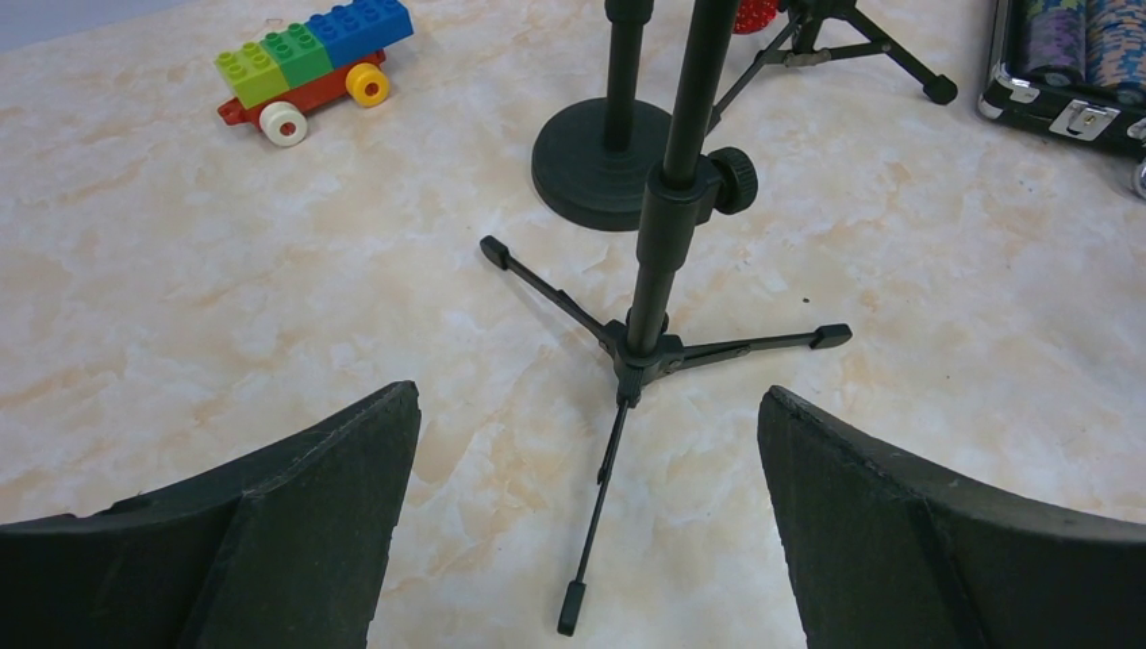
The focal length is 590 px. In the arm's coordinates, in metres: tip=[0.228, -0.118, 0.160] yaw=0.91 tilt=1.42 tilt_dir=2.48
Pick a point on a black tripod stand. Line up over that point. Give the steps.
Black tripod stand: at (698, 183)
Going straight down, the gripper lands at: (584, 532)
Gap right in the picture ≈ 0.036 m
Gap up in the picture ≈ 0.068 m
Picture right, in the arm's axes = (cos(yaw), sin(yaw)) = (cos(0.91), sin(0.91)) = (0.614, 0.790)
Picture up, in the arm's axes = (-sin(yaw), cos(yaw)) = (-0.790, 0.614)
Move = gap right × picture right + gap up × picture up = 0.036 × (0.614, 0.790) + 0.068 × (-0.790, 0.614) = (-0.032, 0.070) m
New position = tip + move = (0.228, -0.118) + (-0.032, 0.070) = (0.196, -0.048) m
Length of the move = √((-0.032)² + 0.070²) = 0.077 m
Lined up to begin with (within 0.02 m)? 0.077 ≥ 0.02, so no
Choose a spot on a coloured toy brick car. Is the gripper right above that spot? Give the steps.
Coloured toy brick car: at (312, 64)
Going straight down, the gripper lands at: (584, 532)
Gap right in the picture ≈ -0.180 m
Gap up in the picture ≈ 0.291 m
Picture right, in the arm's axes = (cos(yaw), sin(yaw)) = (cos(0.91), sin(0.91)) = (0.614, 0.790)
Picture up, in the arm's axes = (-sin(yaw), cos(yaw)) = (-0.790, 0.614)
Move = gap right × picture right + gap up × picture up = -0.180 × (0.614, 0.790) + 0.291 × (-0.790, 0.614) = (-0.340, 0.036) m
New position = tip + move = (0.228, -0.118) + (-0.340, 0.036) = (-0.112, -0.082) m
Length of the move = √((-0.340)² + 0.036²) = 0.342 m
Lined up (within 0.02 m)? 0.342 ≥ 0.02, so no
